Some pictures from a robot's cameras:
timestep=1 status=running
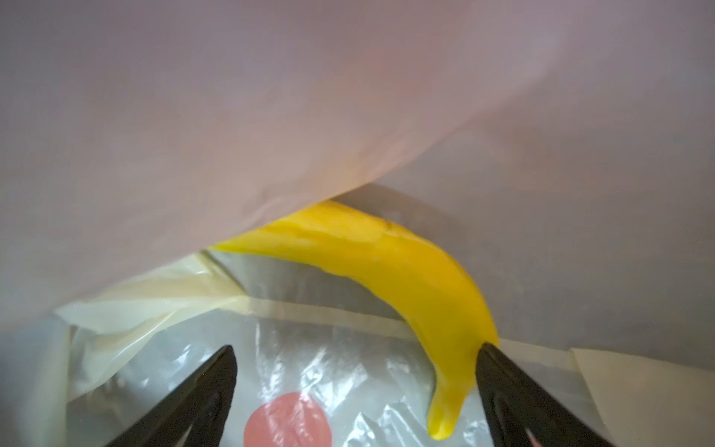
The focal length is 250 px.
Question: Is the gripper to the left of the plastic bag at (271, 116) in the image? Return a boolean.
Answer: False

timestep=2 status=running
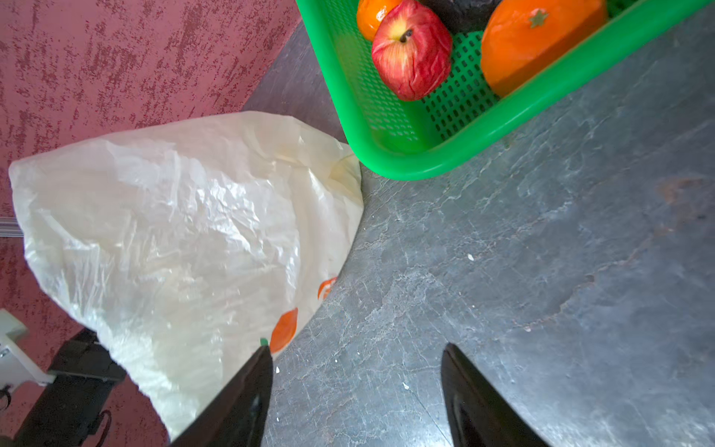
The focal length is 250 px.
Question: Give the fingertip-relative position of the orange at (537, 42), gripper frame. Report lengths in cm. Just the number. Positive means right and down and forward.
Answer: (+12.2, -10.9, +12.9)

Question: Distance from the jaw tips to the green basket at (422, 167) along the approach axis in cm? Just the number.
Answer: 9.5

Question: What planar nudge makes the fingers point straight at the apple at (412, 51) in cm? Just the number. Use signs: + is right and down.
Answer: (+5.1, -10.9)

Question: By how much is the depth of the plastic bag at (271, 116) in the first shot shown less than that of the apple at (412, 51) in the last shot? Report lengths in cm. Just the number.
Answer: 7.5

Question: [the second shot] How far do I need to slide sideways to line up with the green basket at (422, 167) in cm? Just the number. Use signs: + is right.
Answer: +4.6

